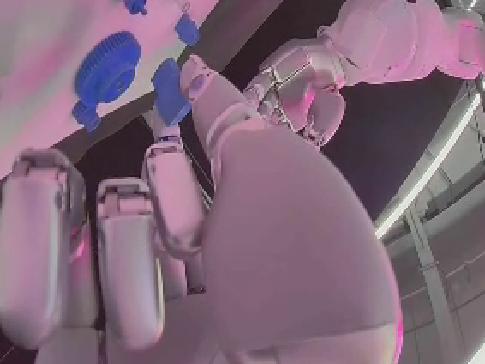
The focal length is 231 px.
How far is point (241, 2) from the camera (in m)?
0.335
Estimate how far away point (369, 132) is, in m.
1.115
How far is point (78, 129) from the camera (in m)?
0.214
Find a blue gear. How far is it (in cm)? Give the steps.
Location: (105, 68)
Opposite edges: (79, 99), (136, 42)
Size in pixels = sqrt((136 - 79)^2 + (99 - 42)^2) = 81 px
Actual size: about 5.8 cm
Depth = focal length * actual size / size in pixels = 231 * 5.8 / 81 = 16.5 cm
